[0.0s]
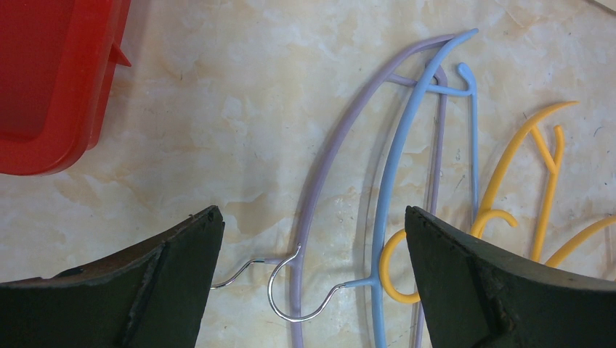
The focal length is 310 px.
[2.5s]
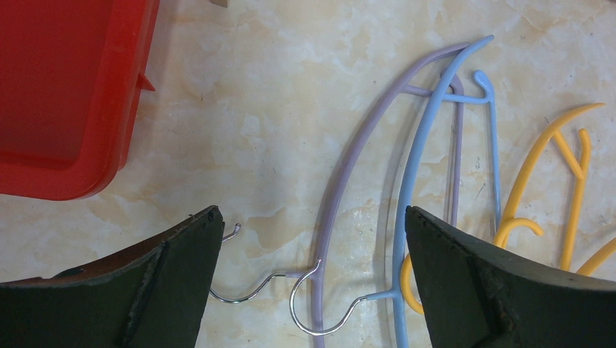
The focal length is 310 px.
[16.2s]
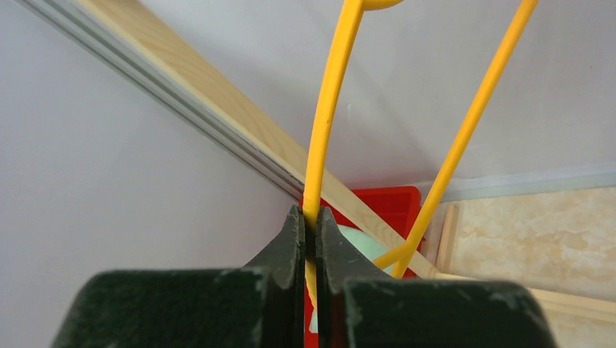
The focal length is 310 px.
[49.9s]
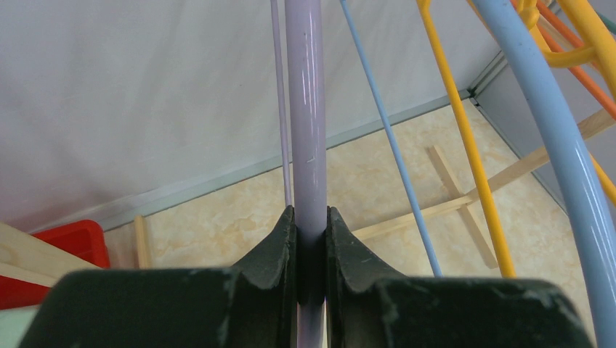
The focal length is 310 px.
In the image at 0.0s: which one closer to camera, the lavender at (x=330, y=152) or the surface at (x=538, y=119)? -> the lavender at (x=330, y=152)
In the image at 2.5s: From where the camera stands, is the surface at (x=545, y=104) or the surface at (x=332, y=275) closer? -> the surface at (x=332, y=275)
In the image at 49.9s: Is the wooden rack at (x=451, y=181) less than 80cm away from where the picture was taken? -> yes
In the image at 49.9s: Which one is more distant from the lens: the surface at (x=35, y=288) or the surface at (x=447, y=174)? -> the surface at (x=447, y=174)
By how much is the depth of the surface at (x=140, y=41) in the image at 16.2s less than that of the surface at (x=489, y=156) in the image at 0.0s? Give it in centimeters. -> 10.4cm
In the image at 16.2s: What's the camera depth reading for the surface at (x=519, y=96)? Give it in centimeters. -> 40.6cm
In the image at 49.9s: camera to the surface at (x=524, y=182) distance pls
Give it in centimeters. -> 71.2cm
